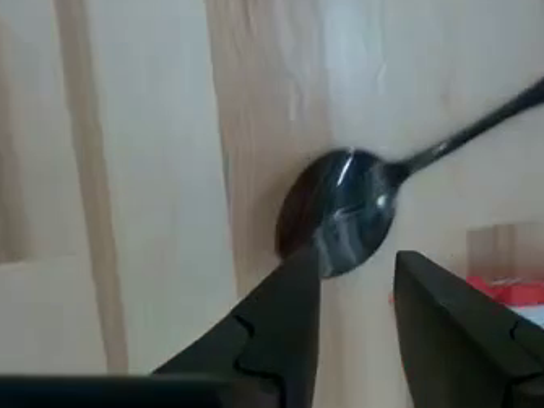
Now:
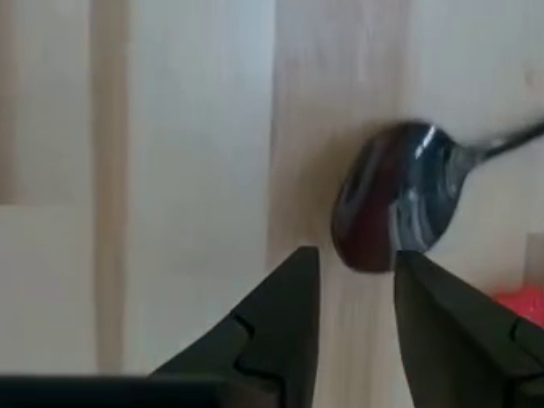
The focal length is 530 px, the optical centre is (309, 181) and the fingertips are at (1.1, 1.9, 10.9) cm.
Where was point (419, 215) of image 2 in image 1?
[349, 230]
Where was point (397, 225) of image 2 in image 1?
[324, 243]
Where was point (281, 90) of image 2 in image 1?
[228, 141]
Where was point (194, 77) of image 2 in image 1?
[156, 142]
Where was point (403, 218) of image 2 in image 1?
[331, 236]
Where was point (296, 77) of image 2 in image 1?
[239, 130]
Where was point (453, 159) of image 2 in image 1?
[380, 177]
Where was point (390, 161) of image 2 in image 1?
[324, 188]
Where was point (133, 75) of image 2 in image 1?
[109, 147]
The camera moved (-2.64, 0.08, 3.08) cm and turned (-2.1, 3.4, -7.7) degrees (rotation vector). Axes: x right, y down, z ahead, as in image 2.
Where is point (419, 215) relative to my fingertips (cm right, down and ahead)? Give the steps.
Same point in image 1: (349, 230)
Lens distortion: small
Without the rotation = (349, 230) rotated by (2.1, -3.4, 7.7) degrees = (312, 213)
Parallax in x = 312 − 419 = -107 px
Pixels from centre = 312 − 309 = 3 px
Depth = (focal length × move right − pixels from centre × move ahead) / parallax = (530 × (-2.64) − 3 × 3.08) / (-107) = (-1399.2 − 9.24) / (-107) = -1408.44 / (-107) = 13.2 cm
Right of the camera = (x − centre x) × depth / focal length = (419 − 309) × 13.2 / 530 = 2.7 cm
Down from the camera = (y − centre y) × depth / focal length = (215 − 181) × 13.2 / 530 = 0.8 cm
Offset = (right, down, depth) − fingertips = (2.7, 0.8, 13.2) − (1.1, 1.9, 10.9) = (1.6, -1.1, 2.3) cm
If I closed now, would that point be between the fingertips? no
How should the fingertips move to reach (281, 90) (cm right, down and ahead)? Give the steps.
Same point in image 1: (228, 141)
Lens distortion: small
Without the rotation = (228, 141) rotated by (2.1, -3.4, 7.7) degrees = (203, 108)
Parallax in x = 203 − 281 = -78 px
Pixels from centre = 203 − 309 = -106 px
Depth = (focal length × move right − pixels from centre × move ahead) / parallax = (530 × (-2.64) − (-106) × 3.08) / (-78) = (-1399.2 − (-326.48)) / (-78) = -1072.72 / (-78) = 13.8 cm
Right of the camera = (x − centre x) × depth / focal length = (281 − 309) × 13.8 / 530 = -0.7 cm
Down from the camera = (y − centre y) × depth / focal length = (90 − 181) × 13.8 / 530 = -2.4 cm
Offset = (right, down, depth) − fingertips = (-0.7, -2.4, 13.8) − (1.1, 1.9, 10.9) = (-1.8, -4.3, 2.9) cm
If I closed now, would that point be between the fingertips? no
